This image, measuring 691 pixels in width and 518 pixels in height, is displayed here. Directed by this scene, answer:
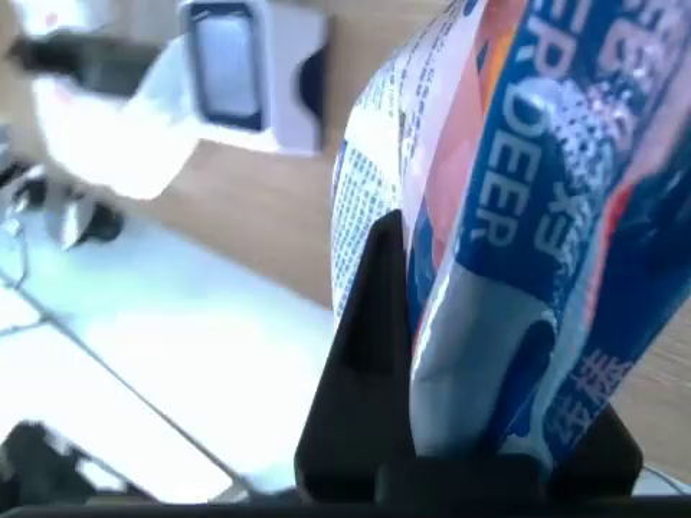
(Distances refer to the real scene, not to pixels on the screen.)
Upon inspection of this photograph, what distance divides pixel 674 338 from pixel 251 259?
0.350 metres

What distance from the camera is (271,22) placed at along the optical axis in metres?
0.333

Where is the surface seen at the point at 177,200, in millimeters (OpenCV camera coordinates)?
(-179, -63, 528)

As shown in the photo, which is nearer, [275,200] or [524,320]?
[524,320]

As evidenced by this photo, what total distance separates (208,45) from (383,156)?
0.294 m

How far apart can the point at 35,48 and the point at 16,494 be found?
1.461 feet

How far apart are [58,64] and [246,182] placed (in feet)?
0.580

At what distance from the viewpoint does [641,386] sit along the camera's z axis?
0.250 meters

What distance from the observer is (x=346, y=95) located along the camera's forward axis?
35.4 cm

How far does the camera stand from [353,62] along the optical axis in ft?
1.137

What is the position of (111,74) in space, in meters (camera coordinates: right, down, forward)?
(-0.196, -0.157, 0.416)

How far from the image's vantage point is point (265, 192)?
17.02 inches

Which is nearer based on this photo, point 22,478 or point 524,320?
point 524,320

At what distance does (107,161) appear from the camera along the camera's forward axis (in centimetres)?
47.3

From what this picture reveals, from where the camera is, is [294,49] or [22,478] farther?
[22,478]

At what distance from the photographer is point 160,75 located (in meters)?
0.404

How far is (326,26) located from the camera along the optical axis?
1.175 feet

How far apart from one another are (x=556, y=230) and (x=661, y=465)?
28.1 cm

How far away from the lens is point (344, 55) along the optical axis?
35.1 centimetres

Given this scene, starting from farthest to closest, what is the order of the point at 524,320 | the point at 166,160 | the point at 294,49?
1. the point at 166,160
2. the point at 294,49
3. the point at 524,320

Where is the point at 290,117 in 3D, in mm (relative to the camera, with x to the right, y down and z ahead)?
(-41, -108, 362)

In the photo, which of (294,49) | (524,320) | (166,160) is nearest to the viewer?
(524,320)

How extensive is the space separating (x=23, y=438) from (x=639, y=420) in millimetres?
619
